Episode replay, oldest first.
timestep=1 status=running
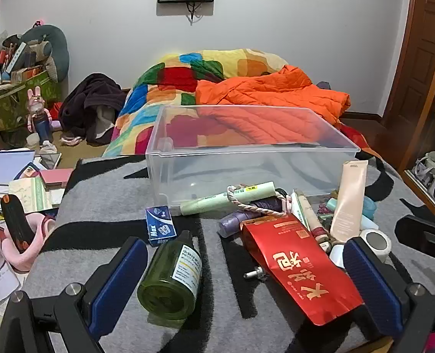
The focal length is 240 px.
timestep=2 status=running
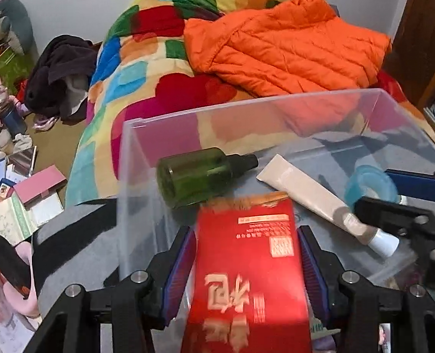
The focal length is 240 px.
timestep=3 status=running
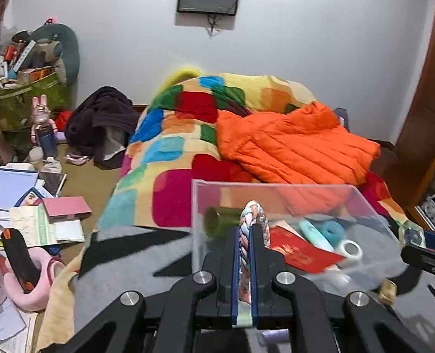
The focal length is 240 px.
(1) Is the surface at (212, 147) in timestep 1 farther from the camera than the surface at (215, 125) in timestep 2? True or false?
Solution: true
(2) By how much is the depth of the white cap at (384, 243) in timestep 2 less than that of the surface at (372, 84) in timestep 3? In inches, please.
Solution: 60.9
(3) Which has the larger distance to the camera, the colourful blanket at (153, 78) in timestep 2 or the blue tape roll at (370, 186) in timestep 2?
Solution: colourful blanket
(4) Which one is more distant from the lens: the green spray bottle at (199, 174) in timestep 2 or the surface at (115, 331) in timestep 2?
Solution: green spray bottle at (199, 174) in timestep 2
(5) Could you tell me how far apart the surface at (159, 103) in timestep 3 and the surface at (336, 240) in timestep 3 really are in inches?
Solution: 28.9
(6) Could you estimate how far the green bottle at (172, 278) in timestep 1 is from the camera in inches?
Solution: 5.6
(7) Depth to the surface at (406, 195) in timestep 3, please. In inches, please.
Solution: 58.9
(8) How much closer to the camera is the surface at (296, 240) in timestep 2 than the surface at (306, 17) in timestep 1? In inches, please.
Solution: 54.6
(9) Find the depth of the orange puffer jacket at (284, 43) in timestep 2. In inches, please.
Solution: 16.6
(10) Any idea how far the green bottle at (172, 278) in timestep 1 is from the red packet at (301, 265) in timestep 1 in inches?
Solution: 4.1
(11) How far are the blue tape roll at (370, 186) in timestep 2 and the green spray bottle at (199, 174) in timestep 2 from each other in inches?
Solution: 5.0
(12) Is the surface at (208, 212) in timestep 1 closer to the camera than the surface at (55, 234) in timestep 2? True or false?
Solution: false
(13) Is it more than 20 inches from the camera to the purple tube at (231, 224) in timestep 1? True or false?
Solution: false
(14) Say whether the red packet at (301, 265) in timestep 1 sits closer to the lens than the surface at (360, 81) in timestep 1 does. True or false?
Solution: true
